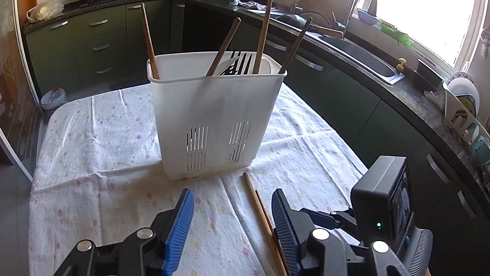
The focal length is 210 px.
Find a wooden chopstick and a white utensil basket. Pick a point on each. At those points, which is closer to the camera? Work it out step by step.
Wooden chopstick: at (213, 67), depth: about 18.0 cm
White utensil basket: at (212, 122), depth: about 22.5 cm
Depths: 18.0 < 22.5
Answer: wooden chopstick
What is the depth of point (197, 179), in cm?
28.9
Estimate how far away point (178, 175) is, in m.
0.28
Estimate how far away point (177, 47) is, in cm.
161.4
